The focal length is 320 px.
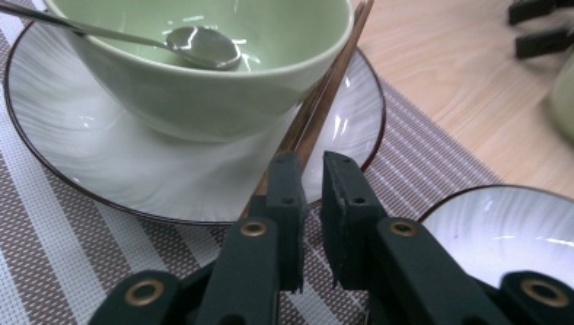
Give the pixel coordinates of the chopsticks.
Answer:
[325,94]

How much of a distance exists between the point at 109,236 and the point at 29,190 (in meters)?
0.042

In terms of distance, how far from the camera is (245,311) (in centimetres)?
4.9

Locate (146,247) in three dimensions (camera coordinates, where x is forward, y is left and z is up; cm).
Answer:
(13.2, 6.0, -3.6)

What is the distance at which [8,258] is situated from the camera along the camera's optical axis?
11.7cm

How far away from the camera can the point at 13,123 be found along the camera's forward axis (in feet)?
0.376

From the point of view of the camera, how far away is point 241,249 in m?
0.063

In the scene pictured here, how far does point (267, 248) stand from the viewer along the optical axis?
64mm

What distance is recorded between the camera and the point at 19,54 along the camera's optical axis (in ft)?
0.443

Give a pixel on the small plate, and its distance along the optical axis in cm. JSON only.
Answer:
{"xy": [73, 159], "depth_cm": 12.7}

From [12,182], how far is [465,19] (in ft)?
1.392

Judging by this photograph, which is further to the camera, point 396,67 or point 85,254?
point 396,67

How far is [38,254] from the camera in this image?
0.121 meters

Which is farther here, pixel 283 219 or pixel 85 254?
pixel 85 254

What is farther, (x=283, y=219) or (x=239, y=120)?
(x=239, y=120)

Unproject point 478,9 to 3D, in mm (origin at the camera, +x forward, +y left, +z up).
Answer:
(382, -232, 185)

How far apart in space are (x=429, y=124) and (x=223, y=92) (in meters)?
0.174

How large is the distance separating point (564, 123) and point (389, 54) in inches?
5.75

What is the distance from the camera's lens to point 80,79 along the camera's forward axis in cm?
16.1
